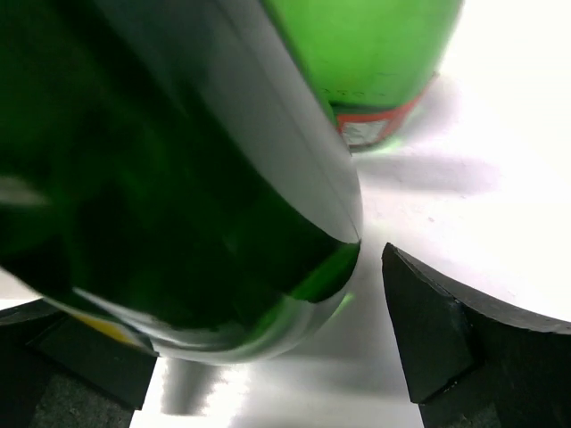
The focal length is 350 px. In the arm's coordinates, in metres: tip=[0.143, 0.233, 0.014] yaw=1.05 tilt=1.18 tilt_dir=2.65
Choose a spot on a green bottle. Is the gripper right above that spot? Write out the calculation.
Green bottle: at (369, 53)
Spot straight below the gripper: (283, 259)
Error right in the image ≈ 0.034 m
Error up in the image ≈ 0.052 m
Image right, in the arm's axes = (cos(yaw), sin(yaw)) = (cos(1.05), sin(1.05)) = (0.498, 0.867)
Image up, in the arm's axes = (-sin(yaw), cos(yaw)) = (-0.867, 0.498)
Move = error right × image right + error up × image up = 0.034 × (0.498, 0.867) + 0.052 × (-0.867, 0.498) = (-0.028, 0.055) m
New position = tip + move = (0.143, 0.233) + (-0.028, 0.055) = (0.115, 0.288) m
Length of the move = √((-0.028)² + 0.055²) = 0.062 m
Lined up (within 0.02 m)? 0.062 ≥ 0.02, so no
